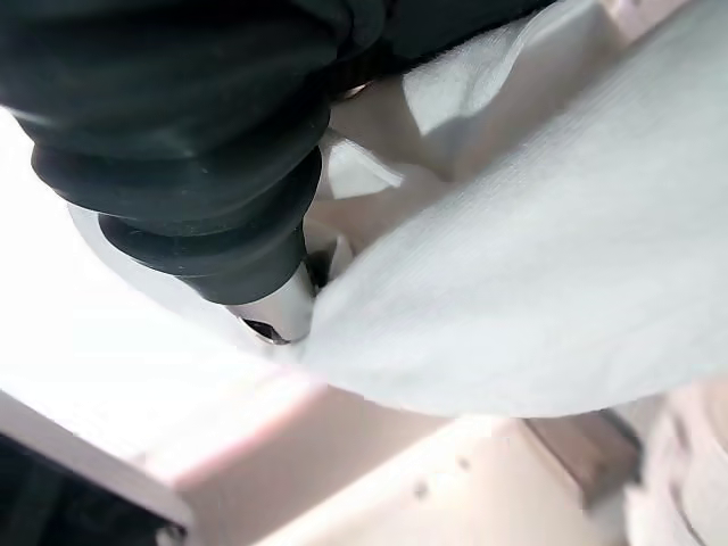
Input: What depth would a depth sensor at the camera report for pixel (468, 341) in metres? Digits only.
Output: 0.087
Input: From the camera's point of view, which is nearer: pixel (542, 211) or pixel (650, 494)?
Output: pixel (542, 211)
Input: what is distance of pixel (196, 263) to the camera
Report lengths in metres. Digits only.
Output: 0.064
